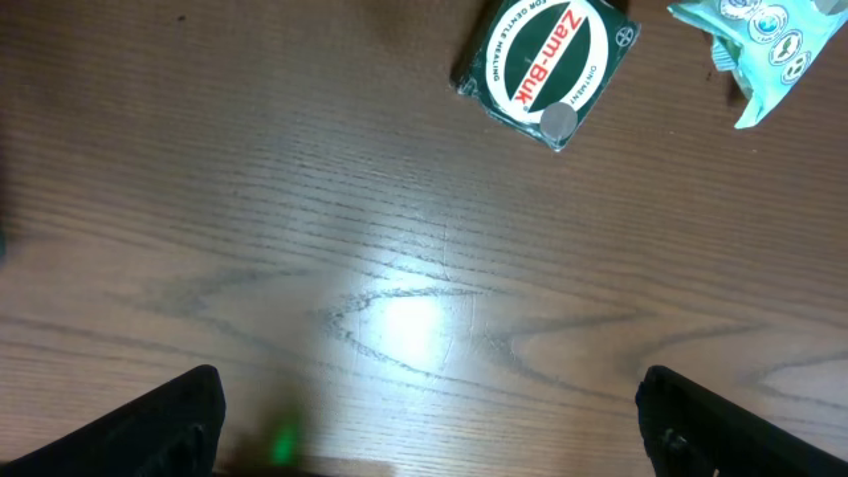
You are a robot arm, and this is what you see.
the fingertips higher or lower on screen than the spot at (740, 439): Higher.
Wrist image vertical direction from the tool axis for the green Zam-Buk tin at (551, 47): Up.
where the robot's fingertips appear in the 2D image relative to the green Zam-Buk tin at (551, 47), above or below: Below.
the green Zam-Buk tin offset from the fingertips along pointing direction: 5 inches.
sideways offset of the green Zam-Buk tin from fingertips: Right 2 inches.
